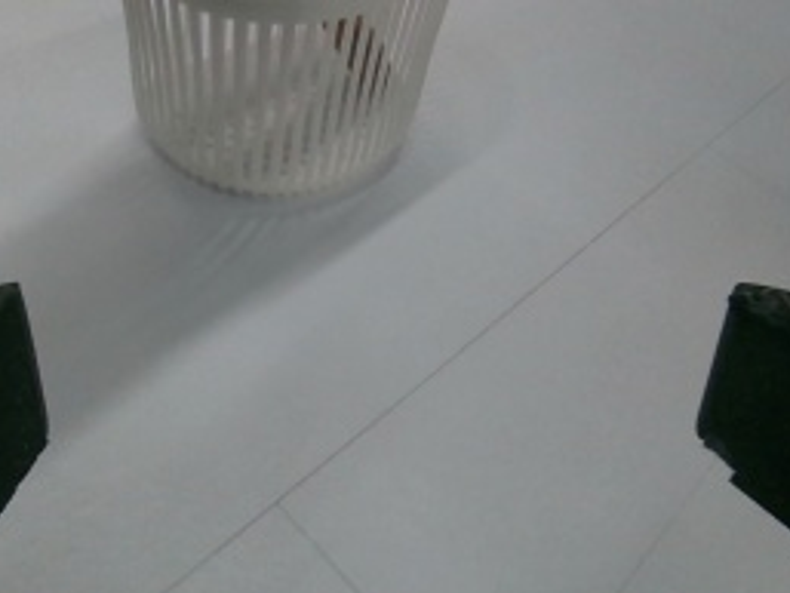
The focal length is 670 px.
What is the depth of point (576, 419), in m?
0.242
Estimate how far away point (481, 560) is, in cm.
20.8
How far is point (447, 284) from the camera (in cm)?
26.8
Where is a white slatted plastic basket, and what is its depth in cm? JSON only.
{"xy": [278, 81], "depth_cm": 22.2}
